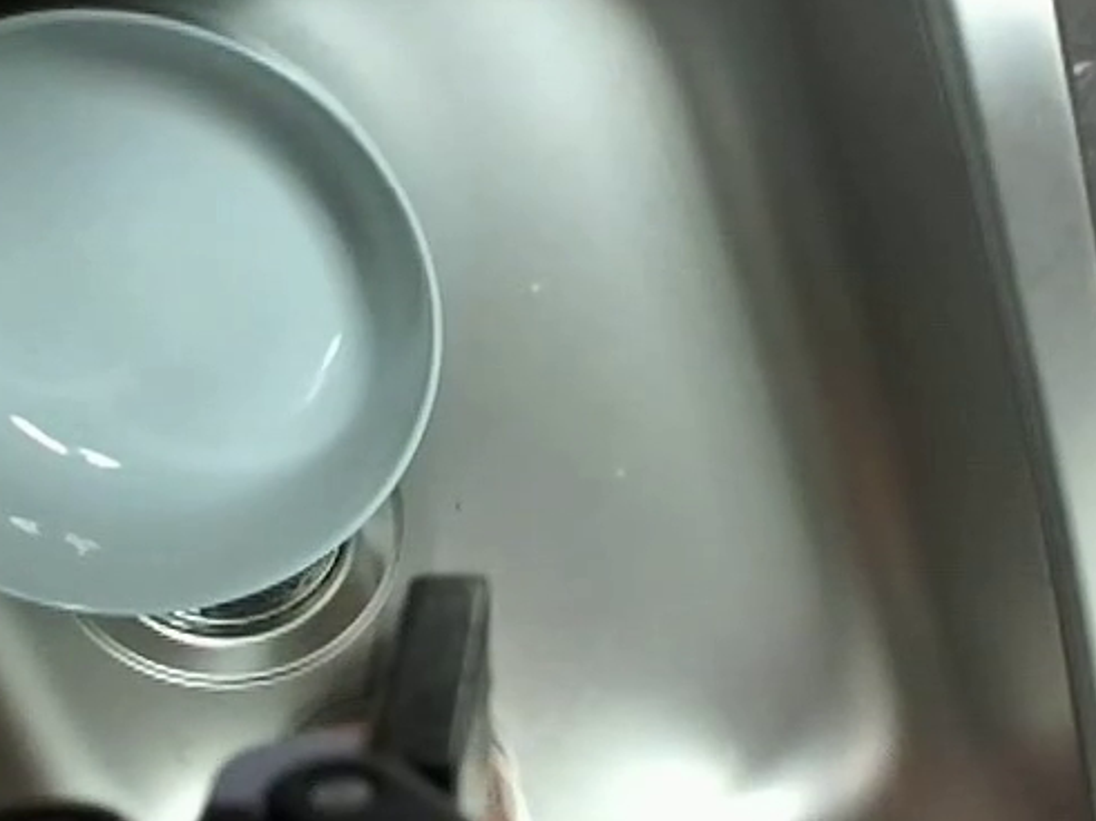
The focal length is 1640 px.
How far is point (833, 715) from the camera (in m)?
0.610
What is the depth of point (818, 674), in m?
0.605
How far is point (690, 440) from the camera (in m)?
0.566
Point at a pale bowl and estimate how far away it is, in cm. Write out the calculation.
Position in the image: (103, 313)
Endpoints: (107, 12), (107, 616)
Size in the image = 616 − 12 = 604 px
True size ≈ 18.1 cm
Depth = focal length × true size ÷ size in the image = 1640 × 18.1 ÷ 604 = 49.1 cm
